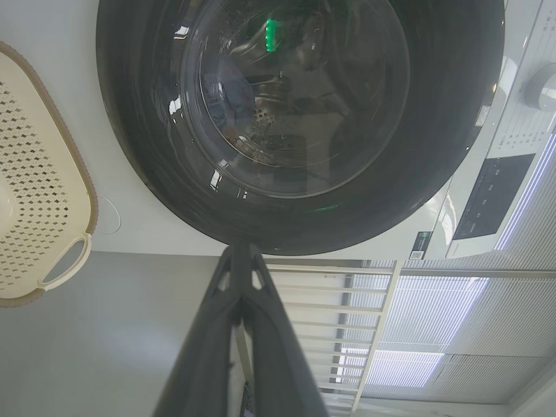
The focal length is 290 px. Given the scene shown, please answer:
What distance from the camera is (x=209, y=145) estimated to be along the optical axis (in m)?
0.42

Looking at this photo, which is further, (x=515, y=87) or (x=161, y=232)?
(x=161, y=232)

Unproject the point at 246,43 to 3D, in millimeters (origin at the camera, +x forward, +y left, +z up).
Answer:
(358, 41, 215)

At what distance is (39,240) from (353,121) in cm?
49.6

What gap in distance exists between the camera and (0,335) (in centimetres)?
38.5

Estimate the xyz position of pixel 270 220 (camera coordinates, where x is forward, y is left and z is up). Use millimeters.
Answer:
(442, 13, -19)

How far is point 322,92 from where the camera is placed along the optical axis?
0.39 m

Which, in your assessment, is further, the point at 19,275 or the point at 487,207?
the point at 487,207

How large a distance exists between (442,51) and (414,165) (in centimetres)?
13.3

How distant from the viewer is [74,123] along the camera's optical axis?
397 mm

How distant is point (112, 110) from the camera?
1.128 ft

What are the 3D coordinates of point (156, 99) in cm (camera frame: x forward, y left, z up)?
(34.6, 15.6, 14.0)

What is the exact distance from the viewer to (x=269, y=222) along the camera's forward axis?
442mm

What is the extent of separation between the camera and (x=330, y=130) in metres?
0.41

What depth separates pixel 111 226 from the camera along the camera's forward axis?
516mm

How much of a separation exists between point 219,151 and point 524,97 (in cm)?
40.5

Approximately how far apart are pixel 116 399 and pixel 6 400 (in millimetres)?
345

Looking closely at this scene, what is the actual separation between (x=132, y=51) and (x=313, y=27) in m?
0.22

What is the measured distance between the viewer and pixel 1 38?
329mm

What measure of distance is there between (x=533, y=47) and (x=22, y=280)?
0.69 m
